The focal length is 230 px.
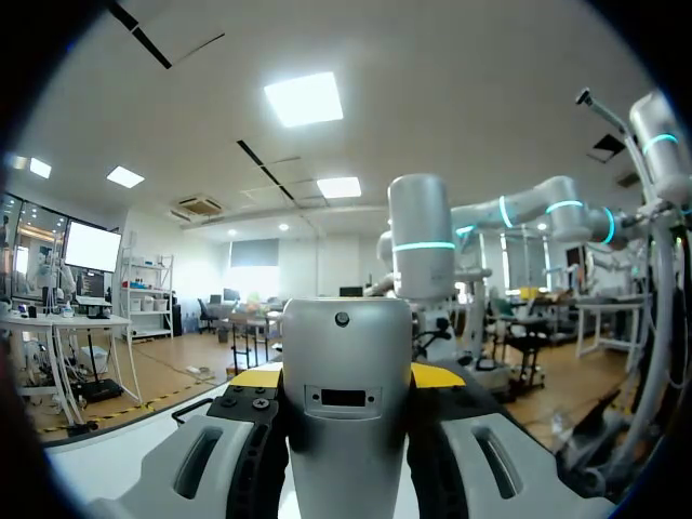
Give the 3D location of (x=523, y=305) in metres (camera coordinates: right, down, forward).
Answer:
(3.375, 0.745, 3.514)

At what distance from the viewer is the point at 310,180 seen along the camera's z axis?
311.6 cm

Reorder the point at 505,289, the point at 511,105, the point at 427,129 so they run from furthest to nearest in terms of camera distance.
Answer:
1. the point at 505,289
2. the point at 427,129
3. the point at 511,105

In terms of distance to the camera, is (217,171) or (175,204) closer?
(217,171)

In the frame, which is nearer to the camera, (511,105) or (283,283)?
(511,105)

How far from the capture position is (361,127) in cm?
201.6

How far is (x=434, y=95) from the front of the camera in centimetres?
149.2

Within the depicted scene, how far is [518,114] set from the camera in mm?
1418

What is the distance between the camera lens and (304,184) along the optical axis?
3241 millimetres

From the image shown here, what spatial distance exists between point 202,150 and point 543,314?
414.6cm

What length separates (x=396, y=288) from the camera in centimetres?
34.4

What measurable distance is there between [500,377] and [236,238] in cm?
583.4

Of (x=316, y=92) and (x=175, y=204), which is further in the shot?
(x=175, y=204)

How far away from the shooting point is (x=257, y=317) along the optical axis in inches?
83.80

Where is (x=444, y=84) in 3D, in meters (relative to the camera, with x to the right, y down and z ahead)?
(0.782, -1.528, 1.339)

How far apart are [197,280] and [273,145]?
163.27 inches

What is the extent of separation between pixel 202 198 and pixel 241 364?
2.821 metres

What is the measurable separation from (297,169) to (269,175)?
1.434 ft

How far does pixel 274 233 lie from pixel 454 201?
3.892 m

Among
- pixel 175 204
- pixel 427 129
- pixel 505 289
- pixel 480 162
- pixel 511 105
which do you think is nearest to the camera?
pixel 511 105

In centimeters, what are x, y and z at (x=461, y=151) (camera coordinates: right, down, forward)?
(133.2, -140.3, 229.6)

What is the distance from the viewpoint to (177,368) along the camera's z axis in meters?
2.108

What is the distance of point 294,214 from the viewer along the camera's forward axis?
13.580 feet
